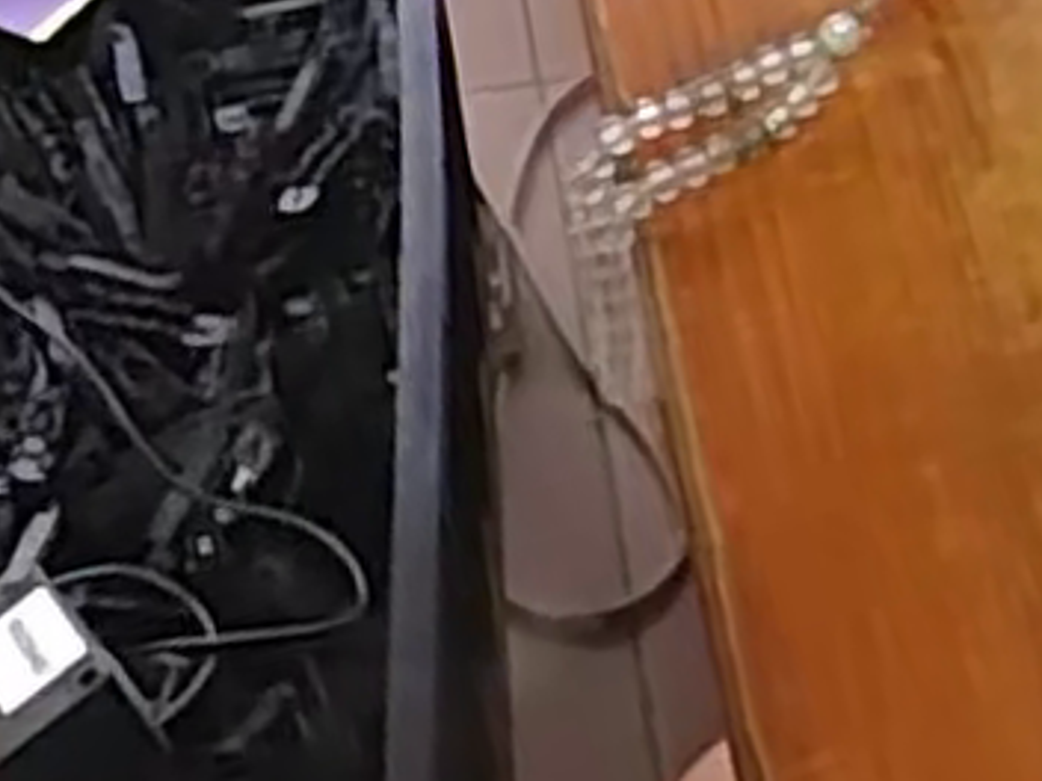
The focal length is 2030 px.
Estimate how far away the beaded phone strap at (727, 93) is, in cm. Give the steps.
Edge pixels: (569, 199), (865, 30)
True size ≈ 6.8 cm
Size in pixels = √((865 - 569)² + (199 - 30)²) = 341 px
Depth = focal length · true size / size in pixels = 2030 · 6.8 / 341 = 40.5 cm
